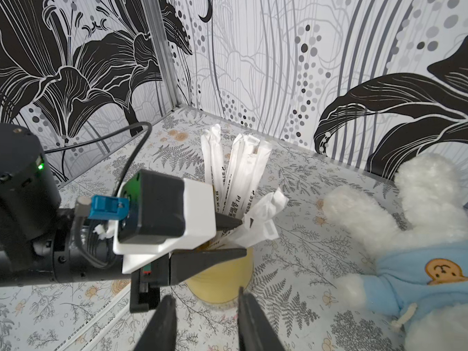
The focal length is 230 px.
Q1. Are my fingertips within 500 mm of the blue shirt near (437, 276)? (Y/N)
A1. Y

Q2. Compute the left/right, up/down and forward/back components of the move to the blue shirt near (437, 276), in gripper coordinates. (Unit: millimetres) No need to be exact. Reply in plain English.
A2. Move 265 mm right, 131 mm down and 131 mm forward.

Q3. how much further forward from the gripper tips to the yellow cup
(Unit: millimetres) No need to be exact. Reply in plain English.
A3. About 143 mm, forward only.

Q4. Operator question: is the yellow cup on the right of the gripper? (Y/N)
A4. Y

